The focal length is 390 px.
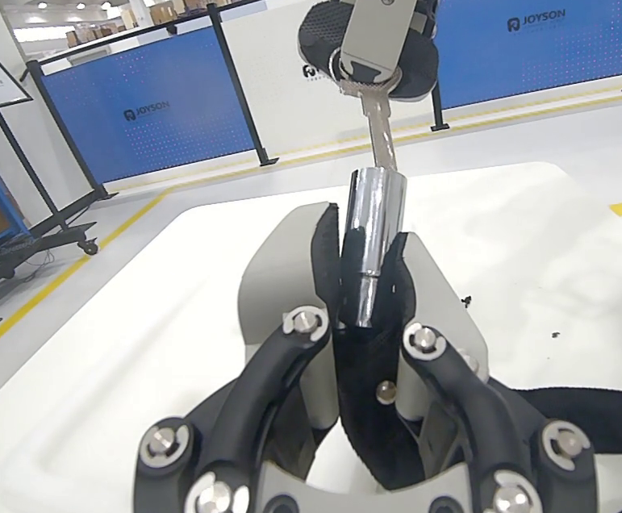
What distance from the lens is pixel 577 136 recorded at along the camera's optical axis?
2.09 meters

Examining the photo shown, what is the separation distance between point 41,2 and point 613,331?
6.14m

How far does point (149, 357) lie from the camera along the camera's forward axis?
0.989ft

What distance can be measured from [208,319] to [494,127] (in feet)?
9.38

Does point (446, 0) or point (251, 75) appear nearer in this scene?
point (446, 0)

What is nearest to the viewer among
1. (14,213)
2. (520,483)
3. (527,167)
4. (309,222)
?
(520,483)

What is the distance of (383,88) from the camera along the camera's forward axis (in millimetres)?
139

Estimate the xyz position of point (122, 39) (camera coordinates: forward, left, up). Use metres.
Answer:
(3.003, 1.423, 1.637)

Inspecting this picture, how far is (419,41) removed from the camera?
0.477 feet

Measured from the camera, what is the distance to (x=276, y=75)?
9.498 ft

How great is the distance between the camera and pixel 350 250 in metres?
0.12

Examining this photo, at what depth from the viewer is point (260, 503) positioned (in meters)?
0.06

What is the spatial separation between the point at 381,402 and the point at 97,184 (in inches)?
159.35

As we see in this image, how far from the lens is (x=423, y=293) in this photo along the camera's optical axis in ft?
0.33

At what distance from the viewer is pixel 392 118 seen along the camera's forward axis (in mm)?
2958

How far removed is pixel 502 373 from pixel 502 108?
9.993 feet

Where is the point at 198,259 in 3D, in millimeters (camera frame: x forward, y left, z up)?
(501, 137, -3)

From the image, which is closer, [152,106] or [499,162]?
[499,162]

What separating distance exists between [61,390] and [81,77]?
353.8 centimetres

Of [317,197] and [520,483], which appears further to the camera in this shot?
[317,197]

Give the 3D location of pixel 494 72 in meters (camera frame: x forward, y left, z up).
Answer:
(2.569, -1.310, 1.329)

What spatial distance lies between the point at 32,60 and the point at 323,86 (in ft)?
7.53

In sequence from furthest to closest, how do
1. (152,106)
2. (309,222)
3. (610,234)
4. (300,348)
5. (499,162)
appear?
(152,106), (499,162), (610,234), (309,222), (300,348)
